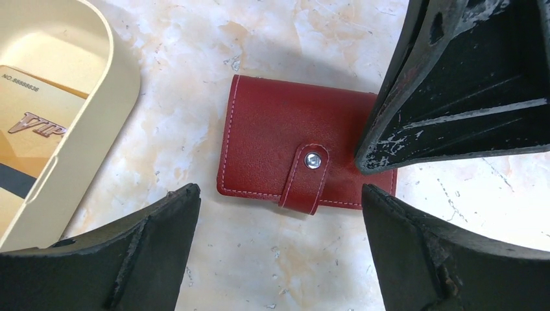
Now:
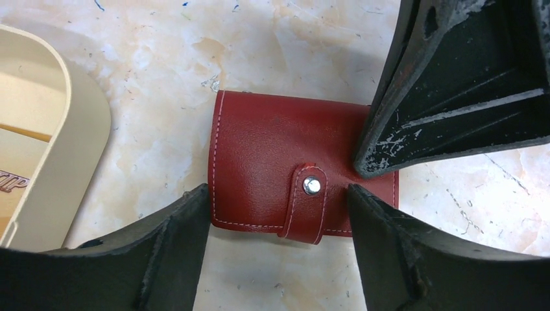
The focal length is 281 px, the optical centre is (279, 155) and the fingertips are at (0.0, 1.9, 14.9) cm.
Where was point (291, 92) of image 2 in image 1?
[304, 77]
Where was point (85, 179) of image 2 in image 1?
[111, 136]
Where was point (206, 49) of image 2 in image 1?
[231, 31]
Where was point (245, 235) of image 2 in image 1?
[248, 201]
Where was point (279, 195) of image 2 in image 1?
[281, 168]
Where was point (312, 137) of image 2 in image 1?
[317, 120]
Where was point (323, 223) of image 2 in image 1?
[319, 195]
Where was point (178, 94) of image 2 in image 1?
[201, 69]
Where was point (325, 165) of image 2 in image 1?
[327, 144]
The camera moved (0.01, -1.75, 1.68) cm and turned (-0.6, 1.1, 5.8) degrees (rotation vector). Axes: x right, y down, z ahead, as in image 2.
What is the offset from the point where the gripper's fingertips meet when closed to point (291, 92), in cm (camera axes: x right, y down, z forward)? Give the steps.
Same point in image 1: (304, 77)
Lens distortion: small
Corrected for the turn = (304, 77) rotated by (0.6, -1.1, -5.8) degrees = (290, 72)
Parallax in y = 72 - 92 = -20 px
Pixels from centre = 72 - 155 = -83 px
Depth = (focal length * move down - pixels from centre * move ahead) / parallax = (281 * (-1.75) - (-83) * 1.68) / (-20) = (-491.75 - (-139.44)) / (-20) = -352.31 / (-20) = 17.6 cm
Right of the camera = (x - centre x) * depth / focal length = (291 - 279) * 17.6 / 281 = 0.8 cm
Down from the camera = (y - centre y) * depth / focal length = (92 - 155) * 17.6 / 281 = -3.9 cm
From the fingertips = (right, down, depth) - fingertips = (0.8, -3.9, 17.6) - (0.0, 1.9, 14.9) = (0.8, -5.8, 2.7) cm
Would closing now pinch that exact spot? no
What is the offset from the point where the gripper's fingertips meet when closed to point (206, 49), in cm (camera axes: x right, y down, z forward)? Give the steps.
Same point in image 1: (231, 31)
Lens distortion: small
Corrected for the turn = (231, 31) rotated by (0.6, -1.1, -5.8) degrees = (213, 33)
Parallax in y = 33 - 49 = -16 px
Pixels from centre = 33 - 155 = -122 px
Depth = (focal length * move down - pixels from centre * move ahead) / parallax = (281 * (-1.75) - (-122) * 1.68) / (-16) = (-491.75 - (-204.96)) / (-16) = -286.79 / (-16) = 17.9 cm
Right of the camera = (x - centre x) * depth / focal length = (206 - 279) * 17.9 / 281 = -4.7 cm
Down from the camera = (y - centre y) * depth / focal length = (49 - 155) * 17.9 / 281 = -6.8 cm
From the fingertips = (right, down, depth) - fingertips = (-4.7, -6.8, 17.9) - (0.0, 1.9, 14.9) = (-4.7, -8.7, 3.0) cm
Would closing now pinch that exact spot? no
